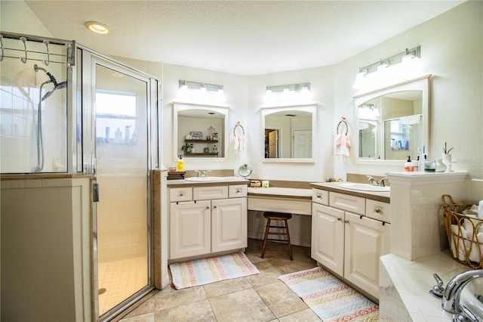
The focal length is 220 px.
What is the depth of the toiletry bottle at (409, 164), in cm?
179.7
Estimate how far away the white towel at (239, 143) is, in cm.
293.3
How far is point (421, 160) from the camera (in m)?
1.652
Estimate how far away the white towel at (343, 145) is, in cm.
250.3
